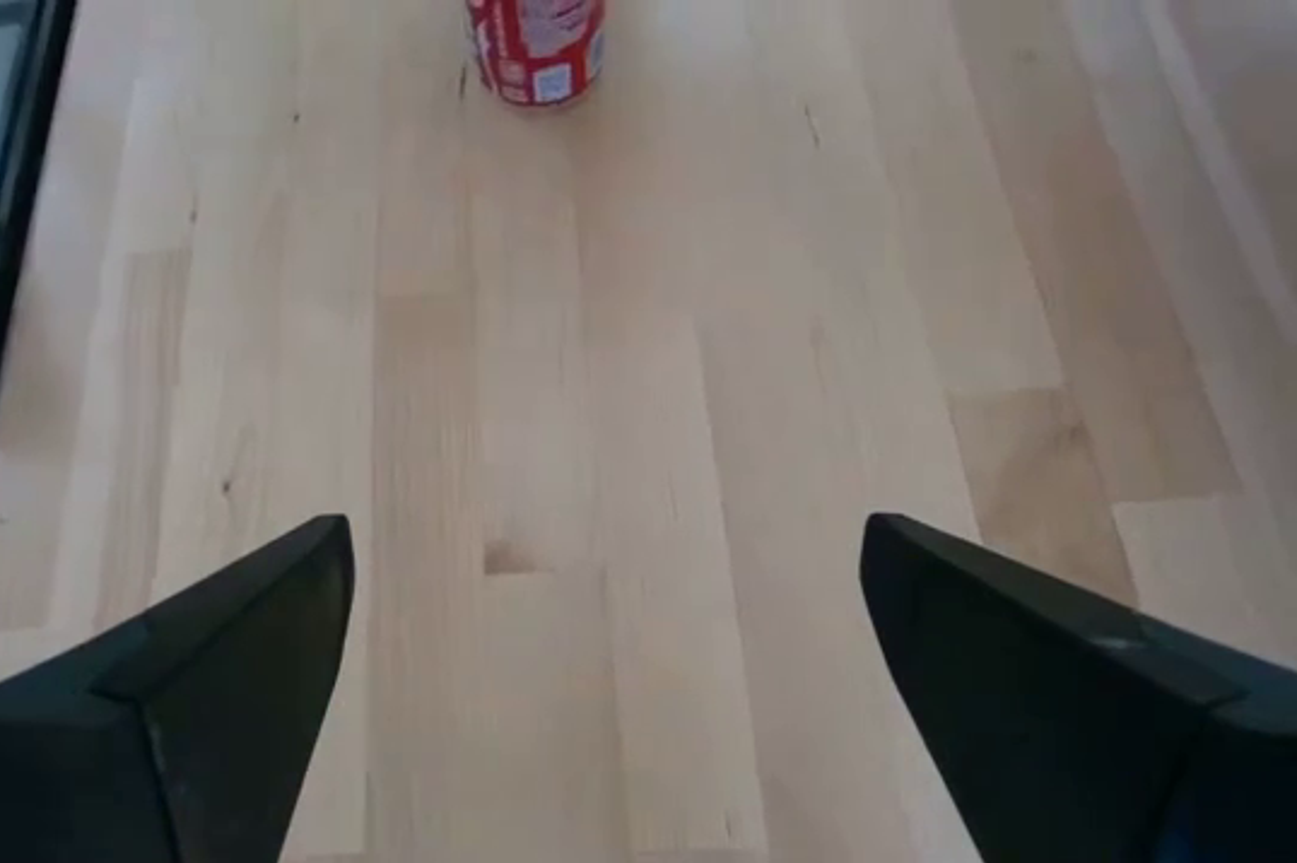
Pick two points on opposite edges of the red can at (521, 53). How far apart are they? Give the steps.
True span ≈ 5.9 cm
Edge pixels: (476, 53), (601, 53)
Span in pixels = 601 - 476 = 125 px
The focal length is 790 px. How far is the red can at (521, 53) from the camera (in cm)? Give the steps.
Depth = focal length × true span / span in pixels = 790 × 5.9 / 125 = 37.3 cm
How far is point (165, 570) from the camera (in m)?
0.326
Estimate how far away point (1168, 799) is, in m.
0.063
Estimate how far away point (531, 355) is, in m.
0.339
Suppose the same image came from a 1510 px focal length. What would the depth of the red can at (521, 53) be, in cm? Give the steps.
Depth = focal length × true span / span in pixels = 1510 × 5.9 / 125 = 71.3 cm
